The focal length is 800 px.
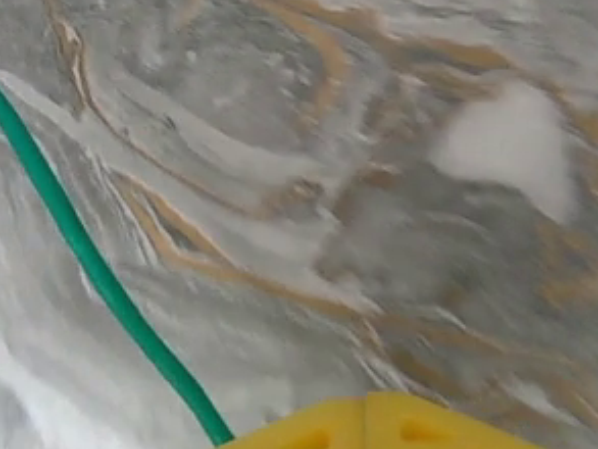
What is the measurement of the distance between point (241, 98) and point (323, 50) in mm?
14

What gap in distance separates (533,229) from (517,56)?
2.6 centimetres

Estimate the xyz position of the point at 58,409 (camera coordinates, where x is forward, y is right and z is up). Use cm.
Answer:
(12.7, -3.6, -2.8)

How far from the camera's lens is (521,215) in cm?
11.7

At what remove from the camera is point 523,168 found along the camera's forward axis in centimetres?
11.6

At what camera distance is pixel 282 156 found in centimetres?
12.0

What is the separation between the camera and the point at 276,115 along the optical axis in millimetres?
120

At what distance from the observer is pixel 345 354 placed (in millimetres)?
121

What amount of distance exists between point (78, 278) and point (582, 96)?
8.1 centimetres

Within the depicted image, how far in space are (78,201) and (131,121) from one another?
1.5cm

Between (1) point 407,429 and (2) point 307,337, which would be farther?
(2) point 307,337

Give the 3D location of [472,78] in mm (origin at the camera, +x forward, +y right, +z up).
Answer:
(117, 26, 22)

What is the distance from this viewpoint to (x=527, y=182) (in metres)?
0.117

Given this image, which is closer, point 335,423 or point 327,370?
point 335,423

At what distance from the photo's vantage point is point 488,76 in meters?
0.116

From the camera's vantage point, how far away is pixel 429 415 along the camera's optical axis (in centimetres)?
8.6

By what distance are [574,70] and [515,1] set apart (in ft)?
0.045

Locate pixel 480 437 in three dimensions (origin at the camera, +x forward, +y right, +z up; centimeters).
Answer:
(8.1, 1.8, -2.1)

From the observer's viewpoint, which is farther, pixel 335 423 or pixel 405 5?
pixel 405 5

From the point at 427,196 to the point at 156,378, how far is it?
0.049 metres

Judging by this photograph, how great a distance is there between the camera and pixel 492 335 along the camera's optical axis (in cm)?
11.8
